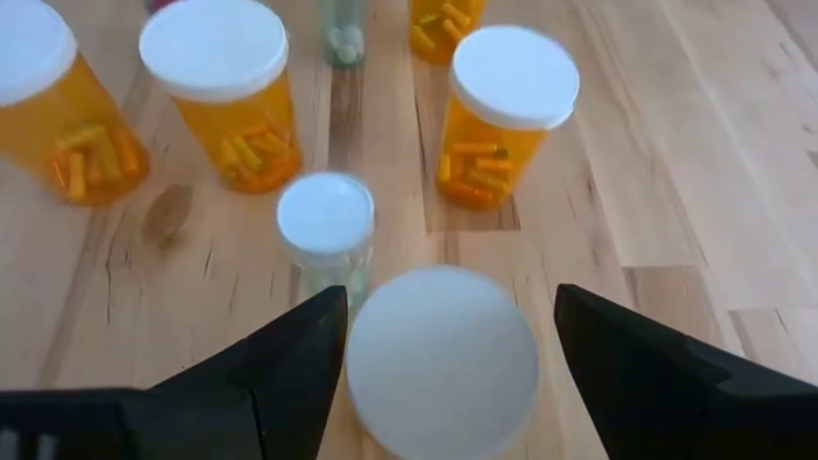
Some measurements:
**If I put my fingers on the right side of the bottle located at 325,212, from the camera's view, are they between the bottle located at 325,212 and the white cap located at 515,74?**
yes

**Tapping the white cap located at 515,74 on its right side as the camera sees it: will that move the white cap located at 515,74 away from the bottle located at 325,212?**
no

